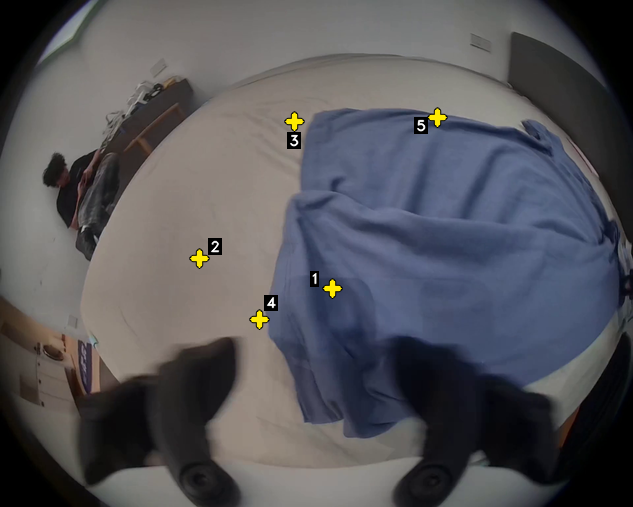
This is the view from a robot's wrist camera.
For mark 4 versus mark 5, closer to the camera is mark 4.
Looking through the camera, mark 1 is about 126 millimeters away.
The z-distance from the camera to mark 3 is 258 millimeters.
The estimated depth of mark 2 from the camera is 170 millimeters.
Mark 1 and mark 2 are 140 millimeters apart.
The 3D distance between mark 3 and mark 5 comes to 228 millimeters.
